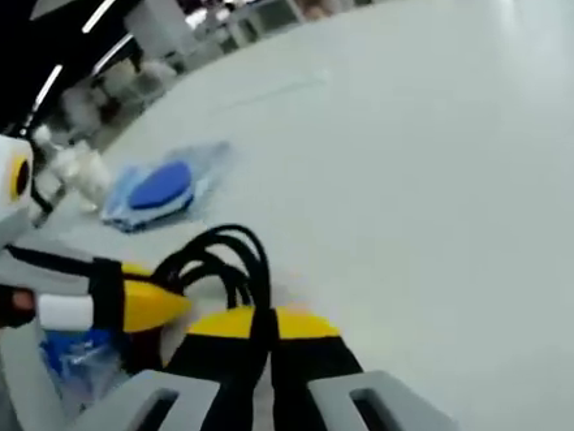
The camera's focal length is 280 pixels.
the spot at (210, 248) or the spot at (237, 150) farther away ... the spot at (237, 150)
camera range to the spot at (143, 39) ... 4155 millimeters
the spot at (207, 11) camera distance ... 2768 millimeters
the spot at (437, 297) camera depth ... 117 millimeters
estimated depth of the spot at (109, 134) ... 4019 millimeters
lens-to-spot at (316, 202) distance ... 197 millimeters
